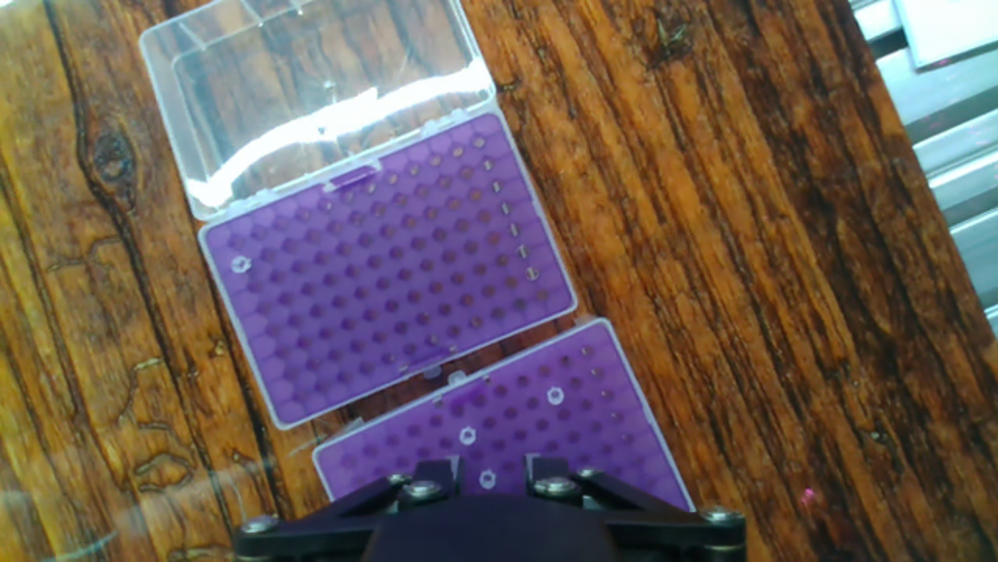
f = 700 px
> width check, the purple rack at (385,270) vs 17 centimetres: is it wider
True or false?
false
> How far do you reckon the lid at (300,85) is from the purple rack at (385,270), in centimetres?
10.3 centimetres
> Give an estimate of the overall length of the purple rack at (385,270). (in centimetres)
12.1 centimetres
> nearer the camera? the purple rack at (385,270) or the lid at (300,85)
the purple rack
